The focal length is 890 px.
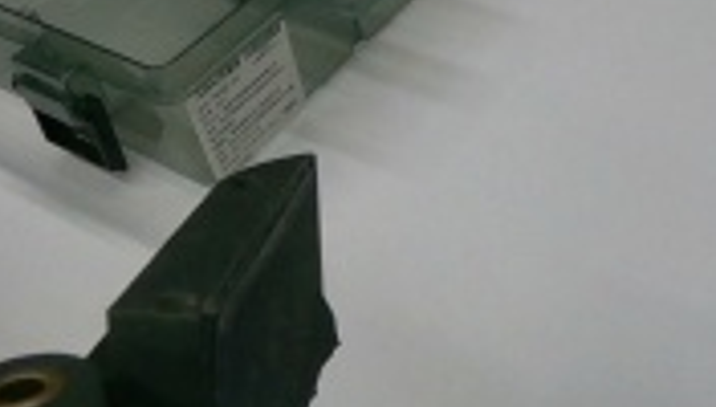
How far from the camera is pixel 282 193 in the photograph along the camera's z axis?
9.2 cm

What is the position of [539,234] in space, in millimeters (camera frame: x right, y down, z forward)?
(43, 7, 207)

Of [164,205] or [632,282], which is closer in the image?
[632,282]

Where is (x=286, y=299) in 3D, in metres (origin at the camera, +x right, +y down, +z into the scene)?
(-0.006, 0.009, 0.087)

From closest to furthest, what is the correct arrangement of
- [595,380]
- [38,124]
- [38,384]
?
[38,384], [595,380], [38,124]

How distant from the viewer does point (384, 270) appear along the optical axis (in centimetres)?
20.9

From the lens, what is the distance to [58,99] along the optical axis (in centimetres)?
22.8

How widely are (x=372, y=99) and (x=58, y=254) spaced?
0.089m

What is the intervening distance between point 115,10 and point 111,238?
6.2 centimetres

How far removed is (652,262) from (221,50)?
11.2 centimetres

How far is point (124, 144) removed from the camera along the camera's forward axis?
24.7cm

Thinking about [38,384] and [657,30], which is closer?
[38,384]

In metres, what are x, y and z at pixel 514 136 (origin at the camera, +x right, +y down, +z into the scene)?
(0.042, -0.018, 0.229)

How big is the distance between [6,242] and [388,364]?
10.7 centimetres

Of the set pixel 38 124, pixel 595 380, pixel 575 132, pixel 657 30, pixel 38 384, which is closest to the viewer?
pixel 38 384

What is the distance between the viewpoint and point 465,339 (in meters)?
0.193

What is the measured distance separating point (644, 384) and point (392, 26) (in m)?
0.137

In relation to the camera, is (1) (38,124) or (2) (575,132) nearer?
(2) (575,132)

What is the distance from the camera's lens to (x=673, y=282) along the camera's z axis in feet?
0.626

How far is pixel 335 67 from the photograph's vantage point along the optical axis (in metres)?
0.255

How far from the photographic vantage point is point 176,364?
2.81 inches

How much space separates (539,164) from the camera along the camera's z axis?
22.1 centimetres
